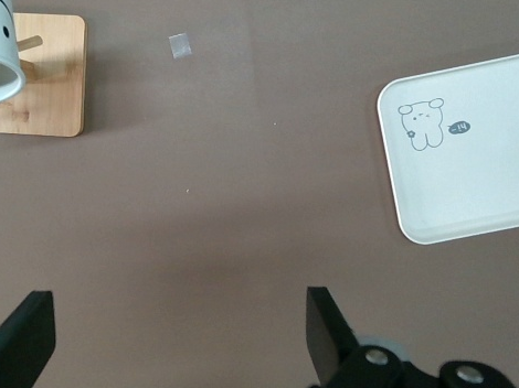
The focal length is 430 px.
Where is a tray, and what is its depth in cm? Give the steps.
Location: (469, 131)
Opposite edges: (466, 66), (497, 230)
Size in pixels = √((497 - 466)² + (230 - 66)²) = 167 px
True size ≈ 21.7 cm
Distance from the camera = focal length · true size / size in pixels = 430 · 21.7 / 167 = 55.9 cm
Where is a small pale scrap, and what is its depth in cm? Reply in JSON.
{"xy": [178, 41], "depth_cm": 56.3}
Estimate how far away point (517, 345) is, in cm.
55.9
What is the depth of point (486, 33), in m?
0.547
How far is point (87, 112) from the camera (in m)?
0.570
